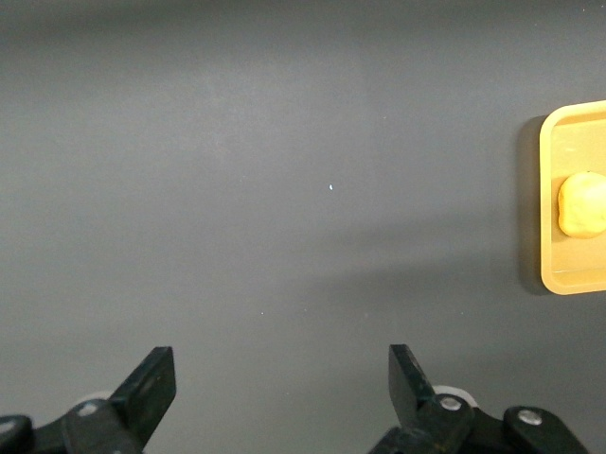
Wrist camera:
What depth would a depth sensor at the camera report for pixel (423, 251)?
approximately 21 inches
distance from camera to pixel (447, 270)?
approximately 22 inches
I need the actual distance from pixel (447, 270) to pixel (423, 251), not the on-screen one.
approximately 2 inches
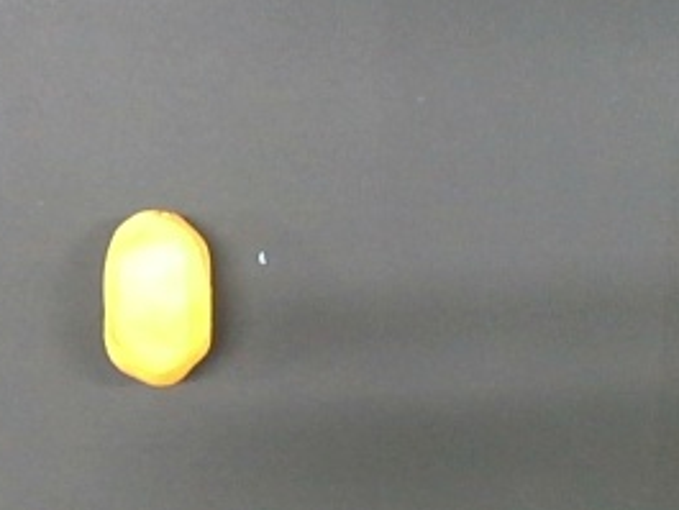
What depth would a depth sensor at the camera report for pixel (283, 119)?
approximately 21 inches
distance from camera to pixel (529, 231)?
approximately 22 inches
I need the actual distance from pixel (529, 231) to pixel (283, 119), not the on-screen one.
approximately 6 inches
